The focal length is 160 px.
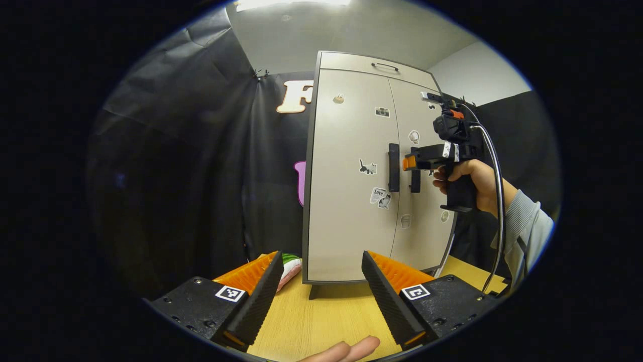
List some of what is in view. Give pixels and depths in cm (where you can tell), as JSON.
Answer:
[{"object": "worktop", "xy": [321, 322]}, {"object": "grey sleeve", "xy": [524, 226]}, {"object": "shoe cabinet", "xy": [352, 201], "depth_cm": 41.8}, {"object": "cable", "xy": [501, 201]}]

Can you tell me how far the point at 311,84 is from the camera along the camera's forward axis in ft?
2.657

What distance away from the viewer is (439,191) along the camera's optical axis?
0.418 metres

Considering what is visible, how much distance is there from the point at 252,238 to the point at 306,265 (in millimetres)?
579

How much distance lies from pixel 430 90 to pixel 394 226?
1.989ft

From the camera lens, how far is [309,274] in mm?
424

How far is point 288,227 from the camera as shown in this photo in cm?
85.8

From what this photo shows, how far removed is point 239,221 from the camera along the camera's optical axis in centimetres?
79.5

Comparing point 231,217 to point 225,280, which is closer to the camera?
point 225,280

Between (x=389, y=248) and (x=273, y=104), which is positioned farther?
(x=273, y=104)

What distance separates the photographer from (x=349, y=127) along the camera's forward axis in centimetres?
41.5

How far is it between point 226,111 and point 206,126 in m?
0.170

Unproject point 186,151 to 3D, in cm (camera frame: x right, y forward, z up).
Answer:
(-44.3, 37.6, 12.2)

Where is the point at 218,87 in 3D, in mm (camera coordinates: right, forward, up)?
(-423, 443, 448)

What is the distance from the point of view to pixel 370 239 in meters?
0.422

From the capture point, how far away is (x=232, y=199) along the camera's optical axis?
2.411 ft

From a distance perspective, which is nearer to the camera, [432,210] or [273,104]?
[432,210]

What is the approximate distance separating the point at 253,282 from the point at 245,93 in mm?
978
